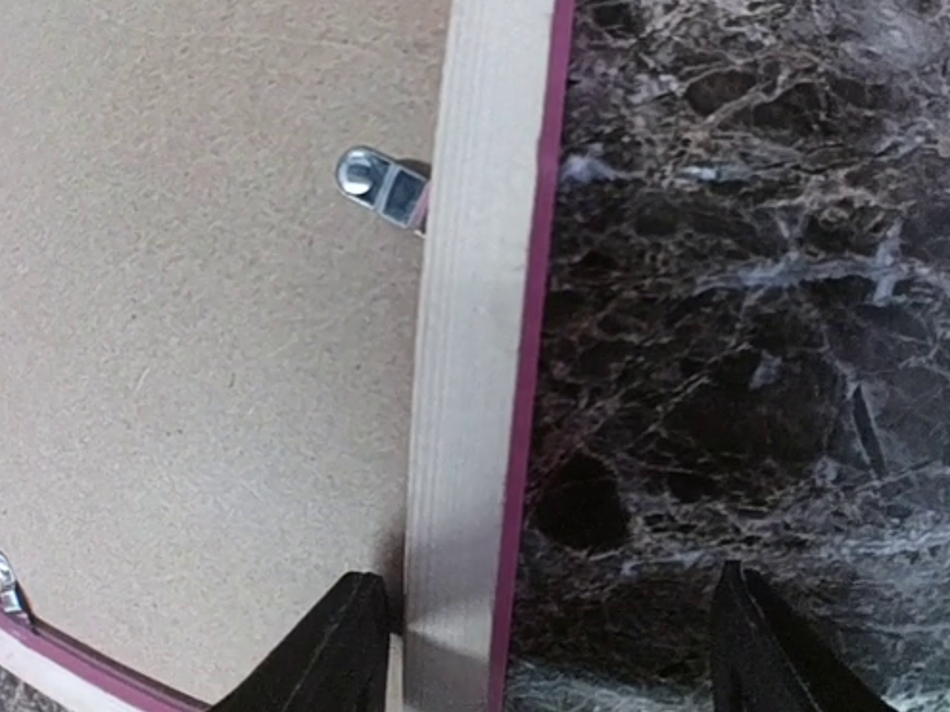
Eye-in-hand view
**Question:** fingers -> the small metal clip at (12, 595): lateral, vertical, depth in inches? Round it. Just the number. Count right and up and forward as positive.
**Answer:** (-5, -1, 0)

